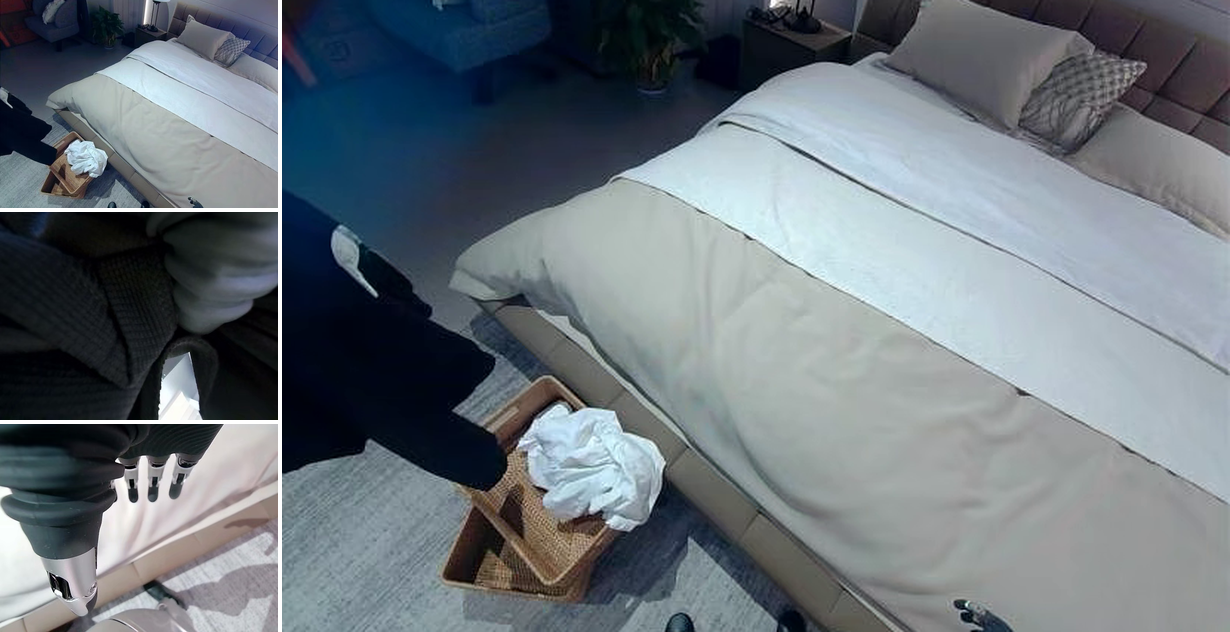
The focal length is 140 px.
farther object (pixel (191, 330) | pixel (7, 288)):
pixel (191, 330)
distance from camera to pixel (81, 238):
2.2 in
range pixel (82, 320) to pixel (49, 342):
0.5 in
depth of pixel (82, 320):
1.8 in
viewer distance to pixel (15, 298):
1.4 in
lens-to-pixel (49, 342) distance:
1.7 in
